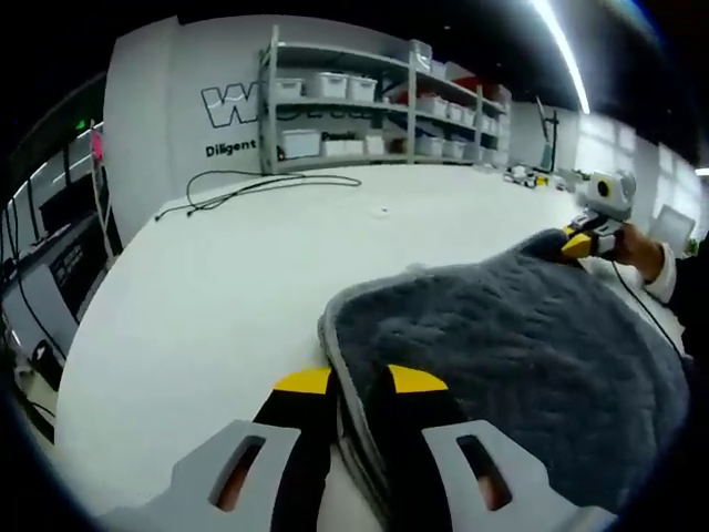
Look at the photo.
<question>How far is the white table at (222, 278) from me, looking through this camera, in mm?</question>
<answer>210 mm.</answer>
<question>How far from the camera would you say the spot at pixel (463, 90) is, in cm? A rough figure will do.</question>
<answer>237 cm.</answer>
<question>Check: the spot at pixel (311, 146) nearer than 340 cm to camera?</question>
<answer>Yes.</answer>
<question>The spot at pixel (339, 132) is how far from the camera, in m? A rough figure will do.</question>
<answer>2.49 m.</answer>
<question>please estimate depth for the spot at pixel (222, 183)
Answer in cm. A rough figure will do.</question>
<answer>204 cm.</answer>
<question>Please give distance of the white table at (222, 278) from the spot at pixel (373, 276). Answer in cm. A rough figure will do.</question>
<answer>15 cm.</answer>
